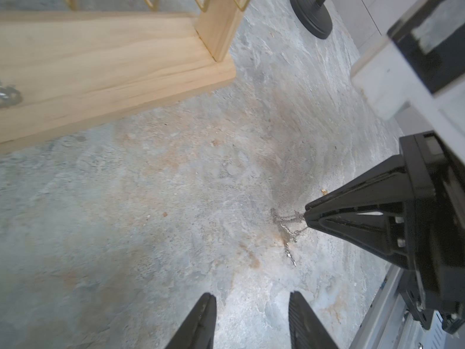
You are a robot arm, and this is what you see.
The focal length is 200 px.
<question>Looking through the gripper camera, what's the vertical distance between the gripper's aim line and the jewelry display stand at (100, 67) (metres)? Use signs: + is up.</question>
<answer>0.096</answer>
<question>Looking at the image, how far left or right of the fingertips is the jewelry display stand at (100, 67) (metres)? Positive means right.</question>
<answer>-0.123</answer>
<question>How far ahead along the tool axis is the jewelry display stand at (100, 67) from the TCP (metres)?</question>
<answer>0.121</answer>
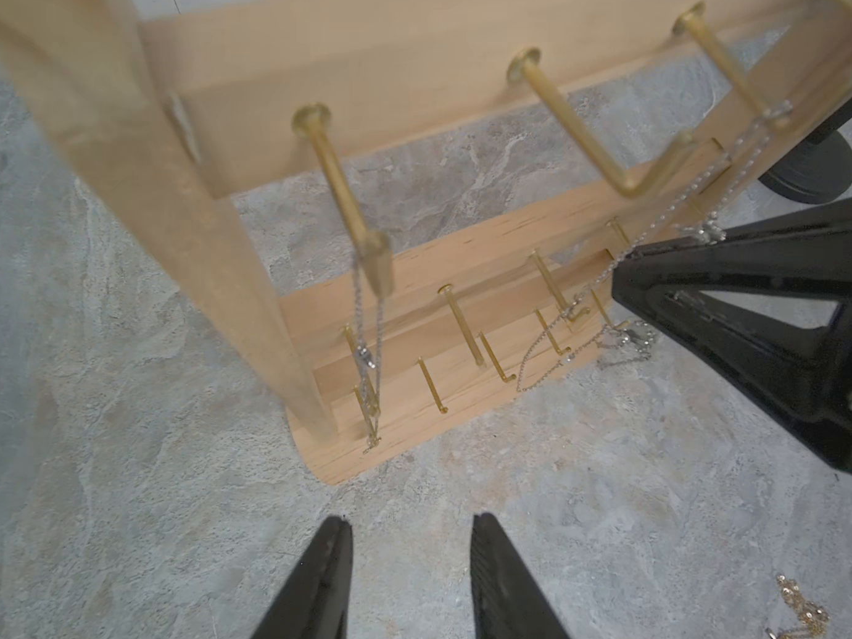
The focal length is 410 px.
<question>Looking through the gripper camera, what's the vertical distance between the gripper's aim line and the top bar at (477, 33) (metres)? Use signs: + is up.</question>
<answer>0.092</answer>
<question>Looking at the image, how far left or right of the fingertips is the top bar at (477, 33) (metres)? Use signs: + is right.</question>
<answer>0.010</answer>
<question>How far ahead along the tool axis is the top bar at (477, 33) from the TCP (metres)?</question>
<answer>0.013</answer>
